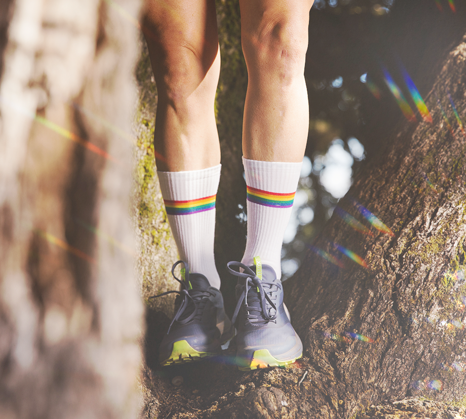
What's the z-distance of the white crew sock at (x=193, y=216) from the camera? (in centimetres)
About 63.9 centimetres from the camera.
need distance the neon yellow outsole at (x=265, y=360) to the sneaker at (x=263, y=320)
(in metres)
It's about 0.061 metres.
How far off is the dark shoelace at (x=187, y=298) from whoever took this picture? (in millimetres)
Approximately 612 millimetres.
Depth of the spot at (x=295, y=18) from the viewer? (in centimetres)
Roughly 53.6 centimetres from the viewpoint.
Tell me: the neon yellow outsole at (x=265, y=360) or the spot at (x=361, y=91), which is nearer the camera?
The neon yellow outsole at (x=265, y=360) is closer.
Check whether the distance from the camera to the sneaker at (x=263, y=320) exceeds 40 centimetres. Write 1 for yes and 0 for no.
1
